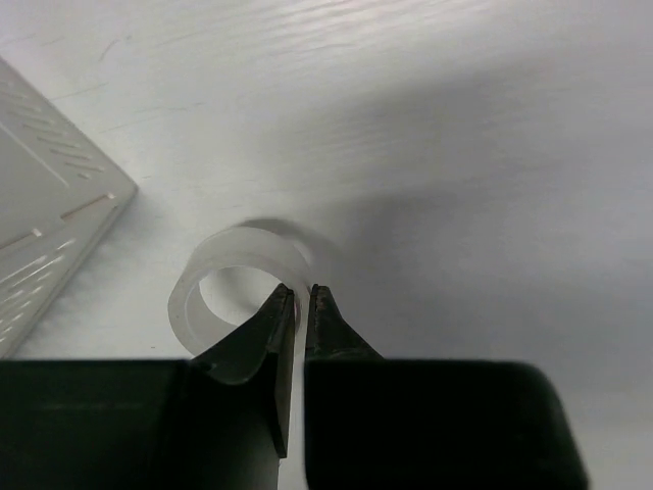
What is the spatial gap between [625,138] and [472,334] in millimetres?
90

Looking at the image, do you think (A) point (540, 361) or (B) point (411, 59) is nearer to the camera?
(B) point (411, 59)

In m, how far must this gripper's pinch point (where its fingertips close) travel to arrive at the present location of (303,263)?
0.02

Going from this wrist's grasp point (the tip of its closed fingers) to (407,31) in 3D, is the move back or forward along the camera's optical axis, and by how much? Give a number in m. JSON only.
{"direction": "back", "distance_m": 0.023}

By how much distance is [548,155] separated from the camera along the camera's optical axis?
13.5 centimetres

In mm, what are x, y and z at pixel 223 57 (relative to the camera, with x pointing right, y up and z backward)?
(-34, 68, -141)

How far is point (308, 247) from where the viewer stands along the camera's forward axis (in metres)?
0.17

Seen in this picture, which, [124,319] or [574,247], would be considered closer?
[574,247]

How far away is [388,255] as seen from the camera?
6.40 inches

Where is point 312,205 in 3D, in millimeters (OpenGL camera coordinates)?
(-2, 17, -160)

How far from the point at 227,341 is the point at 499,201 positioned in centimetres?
10.8

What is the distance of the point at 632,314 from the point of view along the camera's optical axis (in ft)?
0.50

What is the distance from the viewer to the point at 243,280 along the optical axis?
0.595ft

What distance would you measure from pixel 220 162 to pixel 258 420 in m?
0.12

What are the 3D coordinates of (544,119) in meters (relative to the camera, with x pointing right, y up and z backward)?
(0.074, 0.042, -0.130)

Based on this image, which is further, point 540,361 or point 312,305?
point 540,361

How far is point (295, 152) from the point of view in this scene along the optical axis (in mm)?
152

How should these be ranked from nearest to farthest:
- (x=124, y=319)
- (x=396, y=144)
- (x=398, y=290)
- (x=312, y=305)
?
1. (x=312, y=305)
2. (x=396, y=144)
3. (x=398, y=290)
4. (x=124, y=319)

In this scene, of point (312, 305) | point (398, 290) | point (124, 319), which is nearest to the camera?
point (312, 305)

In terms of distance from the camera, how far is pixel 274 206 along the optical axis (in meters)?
0.16

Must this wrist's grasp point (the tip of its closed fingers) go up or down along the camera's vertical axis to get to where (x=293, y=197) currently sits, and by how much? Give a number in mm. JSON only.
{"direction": "up", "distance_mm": 37}

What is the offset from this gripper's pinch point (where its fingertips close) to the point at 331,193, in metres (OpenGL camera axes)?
(0.010, 0.038, -0.006)

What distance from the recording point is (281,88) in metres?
0.14

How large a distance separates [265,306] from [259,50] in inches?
3.47

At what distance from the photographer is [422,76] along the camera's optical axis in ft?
0.43

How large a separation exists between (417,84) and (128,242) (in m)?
0.14

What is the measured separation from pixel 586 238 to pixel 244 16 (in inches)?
5.65
